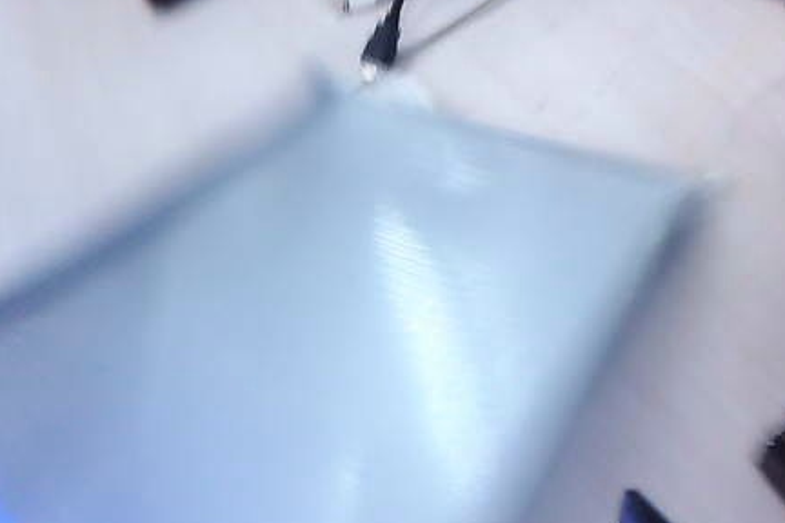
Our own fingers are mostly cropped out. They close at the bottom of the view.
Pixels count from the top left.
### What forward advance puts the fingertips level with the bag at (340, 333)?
26.9 centimetres.

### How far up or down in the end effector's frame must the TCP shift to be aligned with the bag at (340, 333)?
Down: 21.4 centimetres.

